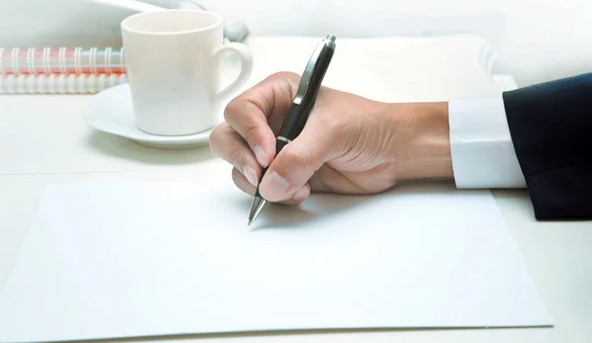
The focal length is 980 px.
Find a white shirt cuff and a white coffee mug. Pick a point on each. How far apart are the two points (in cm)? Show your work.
White shirt cuff: at (482, 144), depth ~ 71.6 cm
White coffee mug: at (178, 69), depth ~ 73.4 cm
Difference across the image ~ 23.2 cm
Depth difference = 73.4 - 71.6 = 1.8 cm
Straight-line distance = sqrt(difference across the image**2 + depth difference**2) = sqrt(23.2**2 + 1.8**2) = 23.3 cm
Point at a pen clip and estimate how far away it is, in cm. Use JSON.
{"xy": [312, 67], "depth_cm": 68.9}
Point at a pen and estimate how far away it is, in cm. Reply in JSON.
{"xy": [300, 108], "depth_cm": 68.4}
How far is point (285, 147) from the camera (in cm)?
65.6
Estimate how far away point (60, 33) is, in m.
0.93
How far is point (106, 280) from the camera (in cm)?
59.9
